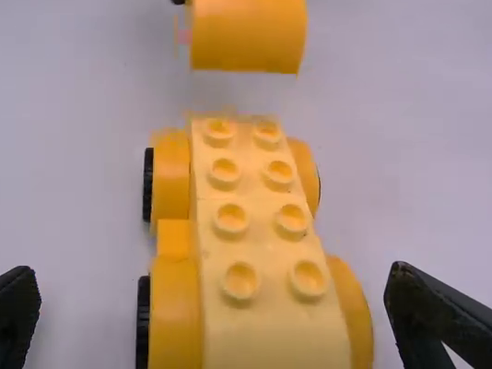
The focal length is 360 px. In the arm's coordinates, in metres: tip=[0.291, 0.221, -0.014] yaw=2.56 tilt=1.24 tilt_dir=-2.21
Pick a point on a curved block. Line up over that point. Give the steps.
Curved block: pixel (246, 23)
Spot straight below the gripper: (211, 284)
Error right in the picture ≈ 0.003 m
Error up in the picture ≈ 0.057 m
Picture right, in the arm's axes = (cos(yaw), sin(yaw)) = (cos(2.56), sin(2.56)) = (-0.836, 0.549)
Picture up, in the arm's axes = (-sin(yaw), cos(yaw)) = (-0.549, -0.836)
Move = error right × picture right + error up × picture up = 0.003 × (-0.836, 0.549) + 0.057 × (-0.549, -0.836) = (-0.034, -0.046) m
New position = tip + move = (0.291, 0.221) + (-0.034, -0.046) = (0.257, 0.175) m
Length of the move = √((-0.034)² + (-0.046)²) = 0.057 m
Lined up already (within 0.02 m)? 0.057 ≥ 0.02, so no
